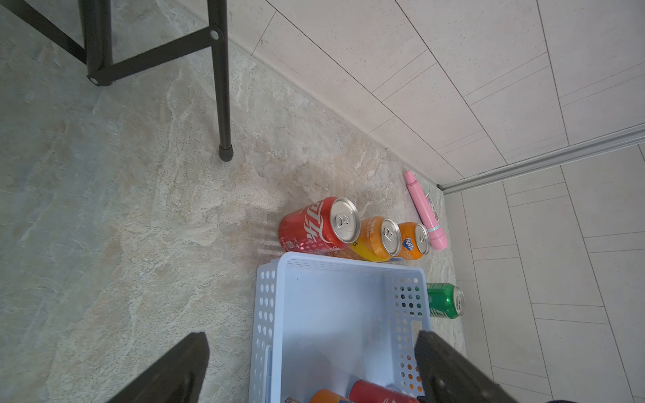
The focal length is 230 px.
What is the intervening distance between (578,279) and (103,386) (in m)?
0.95

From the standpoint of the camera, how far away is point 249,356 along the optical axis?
27.6 centimetres

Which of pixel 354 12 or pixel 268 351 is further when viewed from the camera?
pixel 354 12

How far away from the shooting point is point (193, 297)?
0.25 meters

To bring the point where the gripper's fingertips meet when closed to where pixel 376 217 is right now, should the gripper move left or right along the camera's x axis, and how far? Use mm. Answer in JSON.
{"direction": "right", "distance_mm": 94}

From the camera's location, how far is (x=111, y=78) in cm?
21.8

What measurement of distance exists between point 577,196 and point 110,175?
100.4 centimetres

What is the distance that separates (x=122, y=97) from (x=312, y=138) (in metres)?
0.28

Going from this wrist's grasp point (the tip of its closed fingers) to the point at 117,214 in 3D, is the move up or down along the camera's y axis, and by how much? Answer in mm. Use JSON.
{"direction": "up", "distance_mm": 49}

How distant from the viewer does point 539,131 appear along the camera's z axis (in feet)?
1.87

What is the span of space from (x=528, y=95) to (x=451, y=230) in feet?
1.50

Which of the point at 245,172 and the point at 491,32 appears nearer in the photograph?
the point at 245,172

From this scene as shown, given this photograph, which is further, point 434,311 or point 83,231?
point 434,311

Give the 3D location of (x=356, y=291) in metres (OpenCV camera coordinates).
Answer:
(0.080, 0.139, 0.418)

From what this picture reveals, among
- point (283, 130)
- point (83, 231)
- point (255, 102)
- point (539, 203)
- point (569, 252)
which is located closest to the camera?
point (83, 231)

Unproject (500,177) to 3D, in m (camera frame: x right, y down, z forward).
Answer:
(0.615, -0.106, 0.737)

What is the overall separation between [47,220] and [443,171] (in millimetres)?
877

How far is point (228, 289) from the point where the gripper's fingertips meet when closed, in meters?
0.21

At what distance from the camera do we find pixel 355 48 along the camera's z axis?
0.39 metres

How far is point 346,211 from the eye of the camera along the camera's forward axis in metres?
0.28

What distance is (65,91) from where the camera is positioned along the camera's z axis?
0.717ft

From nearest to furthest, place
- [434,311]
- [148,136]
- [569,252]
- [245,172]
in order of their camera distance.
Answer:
1. [148,136]
2. [245,172]
3. [434,311]
4. [569,252]

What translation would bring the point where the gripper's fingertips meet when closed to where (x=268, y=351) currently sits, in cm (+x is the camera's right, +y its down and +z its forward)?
(-4.6, 8.3, 13.5)

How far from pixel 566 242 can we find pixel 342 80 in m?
0.73

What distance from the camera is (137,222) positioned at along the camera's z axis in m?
0.23

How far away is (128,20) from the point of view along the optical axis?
269 mm

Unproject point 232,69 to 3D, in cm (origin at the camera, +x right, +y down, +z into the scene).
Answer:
(-12.5, -20.6, 34.6)
